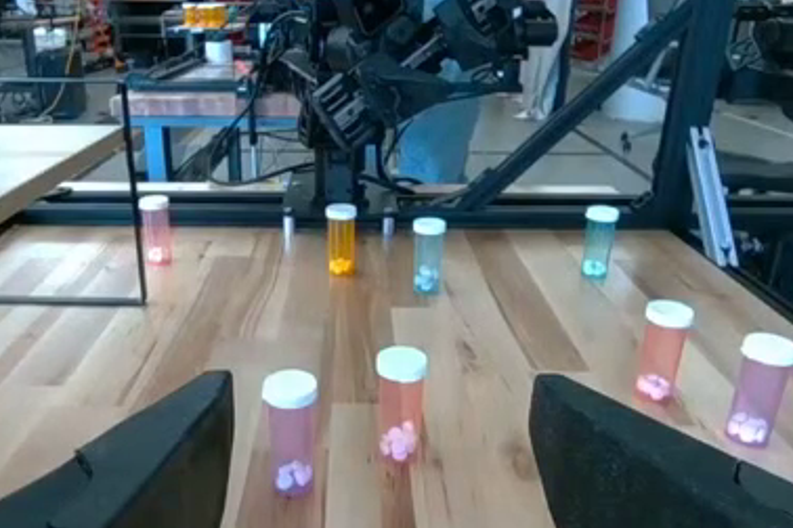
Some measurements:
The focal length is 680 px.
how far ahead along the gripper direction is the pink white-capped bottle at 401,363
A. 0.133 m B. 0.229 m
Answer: B.
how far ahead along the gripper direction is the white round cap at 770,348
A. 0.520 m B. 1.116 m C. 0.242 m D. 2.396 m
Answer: C.
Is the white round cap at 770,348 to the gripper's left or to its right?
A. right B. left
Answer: A.
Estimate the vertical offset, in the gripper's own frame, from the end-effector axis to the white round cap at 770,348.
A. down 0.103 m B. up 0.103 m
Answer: A.
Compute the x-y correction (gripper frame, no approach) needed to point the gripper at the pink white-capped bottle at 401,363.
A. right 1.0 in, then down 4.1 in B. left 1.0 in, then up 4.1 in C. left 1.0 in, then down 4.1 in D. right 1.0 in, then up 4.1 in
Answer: A.
